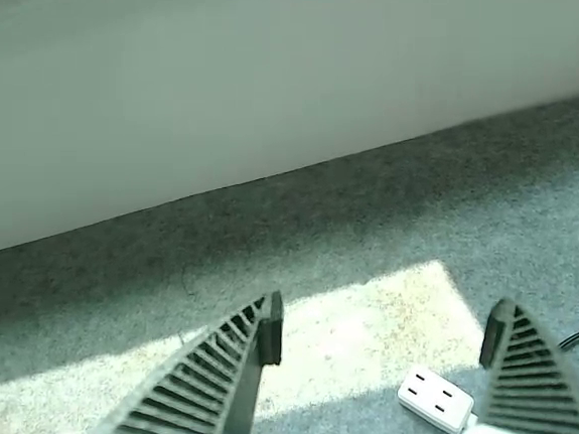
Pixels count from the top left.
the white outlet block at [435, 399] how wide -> Approximately 3.0 cm.
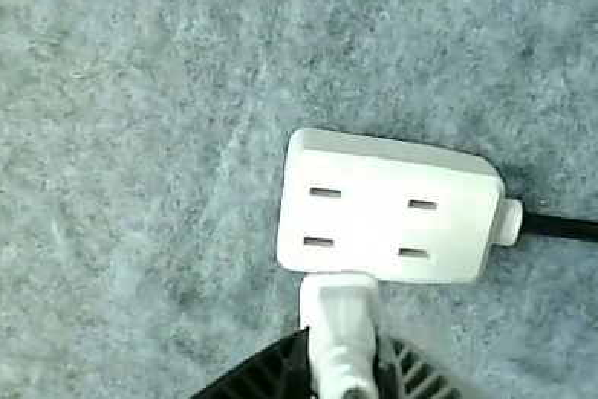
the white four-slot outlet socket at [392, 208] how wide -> Approximately 3.2 cm.
